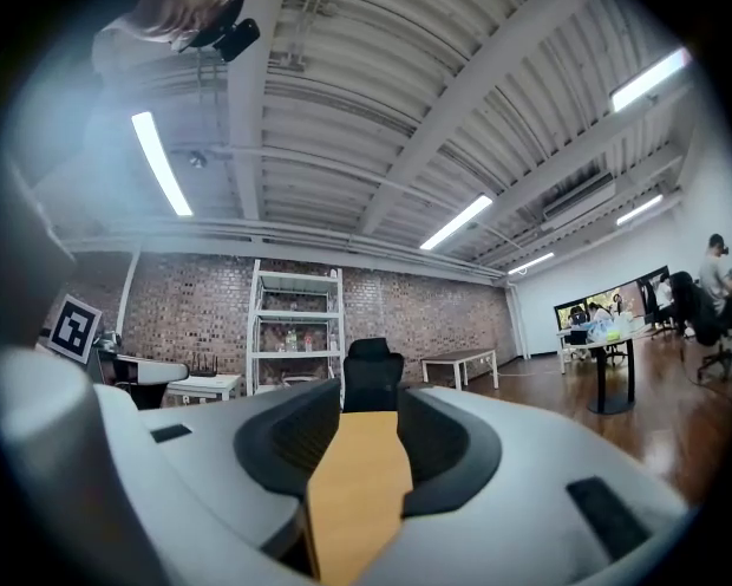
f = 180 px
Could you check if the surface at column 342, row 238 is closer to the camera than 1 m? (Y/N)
N.
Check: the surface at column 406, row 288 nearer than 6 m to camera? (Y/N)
Y.
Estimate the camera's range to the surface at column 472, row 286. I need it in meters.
4.17
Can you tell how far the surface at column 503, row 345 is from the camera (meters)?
4.01
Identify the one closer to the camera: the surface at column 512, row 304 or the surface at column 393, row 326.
surface at column 393, row 326
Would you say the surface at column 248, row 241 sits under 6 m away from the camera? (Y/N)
Y.
